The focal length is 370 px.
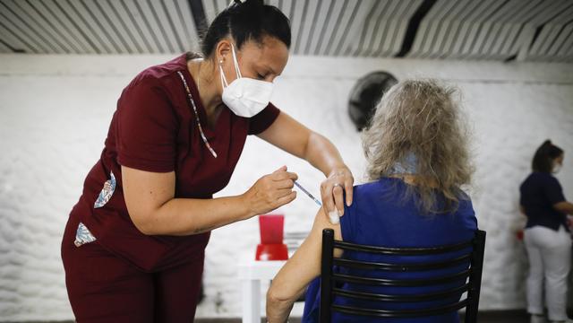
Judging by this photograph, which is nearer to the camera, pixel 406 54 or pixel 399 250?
pixel 399 250

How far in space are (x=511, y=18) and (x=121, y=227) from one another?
349cm

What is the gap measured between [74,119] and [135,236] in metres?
2.84

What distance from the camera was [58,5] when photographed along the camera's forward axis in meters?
2.67

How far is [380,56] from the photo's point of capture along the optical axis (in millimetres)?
3557

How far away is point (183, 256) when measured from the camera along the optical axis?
1236 mm

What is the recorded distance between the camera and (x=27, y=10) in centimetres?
272

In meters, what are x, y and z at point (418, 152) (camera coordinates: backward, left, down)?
(-1.13, -0.40, -0.03)

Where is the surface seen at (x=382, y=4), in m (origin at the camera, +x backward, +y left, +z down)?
(-2.90, -0.75, -1.21)

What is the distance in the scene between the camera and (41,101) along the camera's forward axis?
3.42m

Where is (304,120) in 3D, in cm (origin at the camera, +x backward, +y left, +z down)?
(-361, -18, -39)

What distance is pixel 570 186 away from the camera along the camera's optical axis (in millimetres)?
3943

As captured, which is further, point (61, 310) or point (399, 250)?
point (61, 310)

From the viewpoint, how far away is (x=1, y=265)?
11.1 feet

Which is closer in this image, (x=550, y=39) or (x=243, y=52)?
(x=243, y=52)

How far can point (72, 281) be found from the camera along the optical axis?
113 centimetres

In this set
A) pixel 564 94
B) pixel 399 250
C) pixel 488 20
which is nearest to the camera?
pixel 399 250

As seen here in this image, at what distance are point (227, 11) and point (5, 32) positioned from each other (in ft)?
9.24

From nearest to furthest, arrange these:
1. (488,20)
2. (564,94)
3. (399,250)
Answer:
(399,250) < (488,20) < (564,94)

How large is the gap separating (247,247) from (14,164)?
2259 mm

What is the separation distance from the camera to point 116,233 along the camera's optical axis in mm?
1110

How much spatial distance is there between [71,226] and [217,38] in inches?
29.6

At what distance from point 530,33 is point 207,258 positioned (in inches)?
144
